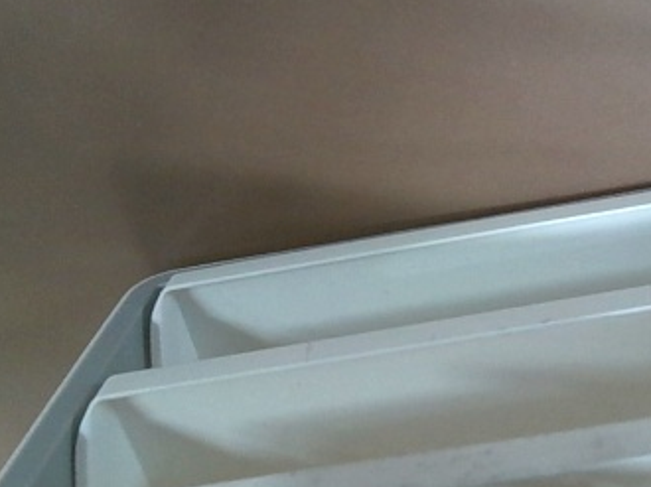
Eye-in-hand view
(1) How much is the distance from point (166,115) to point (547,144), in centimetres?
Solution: 14.4cm
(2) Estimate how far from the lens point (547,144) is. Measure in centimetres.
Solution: 28.3cm
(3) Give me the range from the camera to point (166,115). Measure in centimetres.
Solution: 29.8cm
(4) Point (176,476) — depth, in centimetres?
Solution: 25.1cm
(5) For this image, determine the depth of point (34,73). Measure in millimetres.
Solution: 297mm
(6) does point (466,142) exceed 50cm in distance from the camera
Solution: No
